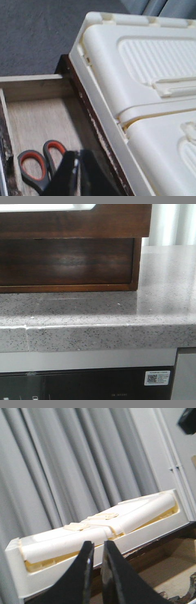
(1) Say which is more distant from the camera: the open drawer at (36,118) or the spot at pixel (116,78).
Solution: the open drawer at (36,118)
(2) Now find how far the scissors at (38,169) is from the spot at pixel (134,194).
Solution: 13.8cm
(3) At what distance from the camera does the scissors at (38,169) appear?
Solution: 36.9cm
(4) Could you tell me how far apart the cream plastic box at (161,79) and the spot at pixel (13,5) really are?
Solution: 62.2cm
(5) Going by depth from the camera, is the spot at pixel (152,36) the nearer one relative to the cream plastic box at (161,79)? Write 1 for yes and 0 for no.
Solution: 0
